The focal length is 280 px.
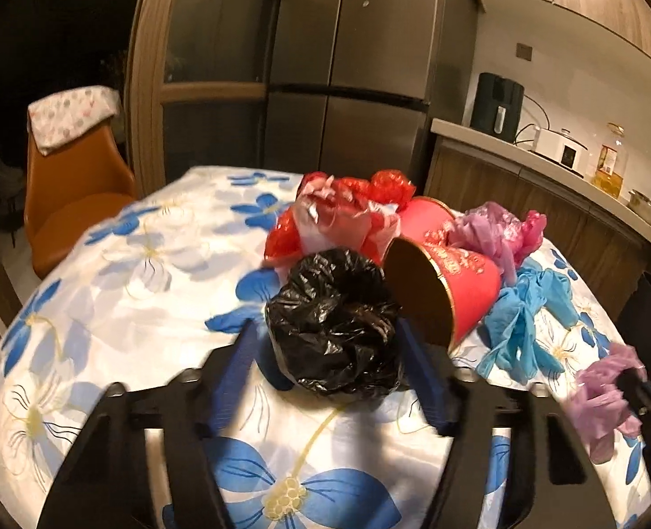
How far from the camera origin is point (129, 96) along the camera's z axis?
622 millimetres

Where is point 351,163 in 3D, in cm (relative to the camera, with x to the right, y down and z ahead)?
(9.4, -35.9, 92.3)

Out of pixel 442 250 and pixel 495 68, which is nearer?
pixel 442 250

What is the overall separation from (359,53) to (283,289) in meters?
0.919

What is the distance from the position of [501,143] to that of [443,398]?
0.905 m

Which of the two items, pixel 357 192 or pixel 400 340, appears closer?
pixel 400 340

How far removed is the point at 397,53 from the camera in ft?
2.098

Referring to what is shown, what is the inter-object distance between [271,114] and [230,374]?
1217mm

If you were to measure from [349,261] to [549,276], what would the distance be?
0.810ft

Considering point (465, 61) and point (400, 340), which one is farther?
point (465, 61)

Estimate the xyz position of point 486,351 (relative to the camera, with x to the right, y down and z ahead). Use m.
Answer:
(0.124, 0.068, 0.177)

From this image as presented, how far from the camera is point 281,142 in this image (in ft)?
3.546

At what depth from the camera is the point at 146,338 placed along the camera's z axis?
13.9 cm

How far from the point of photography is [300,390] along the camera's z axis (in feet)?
0.450

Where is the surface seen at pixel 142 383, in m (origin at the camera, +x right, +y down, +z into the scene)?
(-0.101, 0.066, 0.114)

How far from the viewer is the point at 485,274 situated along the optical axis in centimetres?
17.5

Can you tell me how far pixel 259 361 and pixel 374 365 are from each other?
2.64 inches

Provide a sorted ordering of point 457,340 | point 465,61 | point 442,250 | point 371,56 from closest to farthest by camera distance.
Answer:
point 457,340 < point 442,250 < point 371,56 < point 465,61

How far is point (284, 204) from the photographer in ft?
1.126

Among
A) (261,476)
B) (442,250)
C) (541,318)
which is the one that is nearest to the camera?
(261,476)

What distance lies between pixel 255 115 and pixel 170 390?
1.309m

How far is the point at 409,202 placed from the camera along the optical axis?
0.257 metres

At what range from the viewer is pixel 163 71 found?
2.158 feet
